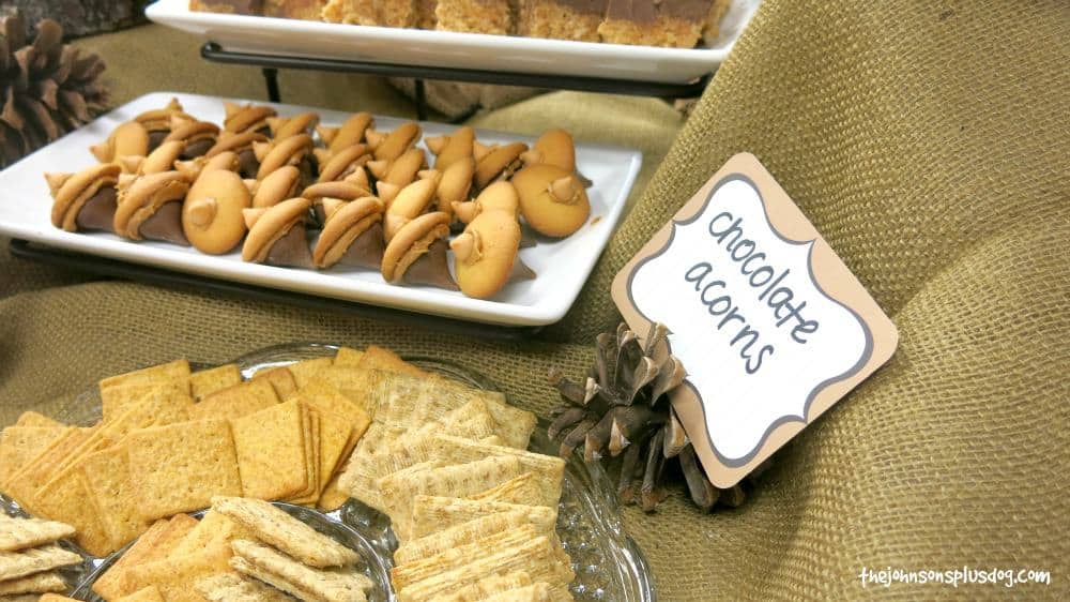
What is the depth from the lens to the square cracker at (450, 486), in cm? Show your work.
Edge pixels: (393, 524), (516, 458)
Actual span across the line of sight ≈ 3.7 cm
Apparent span = √((516 − 393)² + (524 − 458)²) = 140 px
Focal length ≈ 1250 px
Distance from the camera = focal length × actual span / apparent span = 1250 × 3.7 / 140 = 33.0 cm
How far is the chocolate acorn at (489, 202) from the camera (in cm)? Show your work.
Edge pixels: (452, 207), (518, 198)
Actual span across the line of sight ≈ 2.1 cm
Apparent span = √((518 − 452)² + (207 − 198)²) = 67 px
Distance from the camera = focal length × actual span / apparent span = 1250 × 2.1 / 67 = 39.2 cm
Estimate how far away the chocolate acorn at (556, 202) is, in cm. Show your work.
Edge pixels: (518, 201), (590, 201)
Actual span across the line of sight ≈ 2.4 cm
Apparent span = 590 − 518 = 72 px
Distance from the camera = focal length × actual span / apparent span = 1250 × 2.4 / 72 = 41.7 cm
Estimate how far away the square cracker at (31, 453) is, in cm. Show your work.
Edge pixels: (73, 426), (9, 498)
Actual span across the line of sight ≈ 2.8 cm
Apparent span = √((73 − 9)² + (498 − 426)²) = 96 px
Distance from the camera = focal length × actual span / apparent span = 1250 × 2.8 / 96 = 36.5 cm
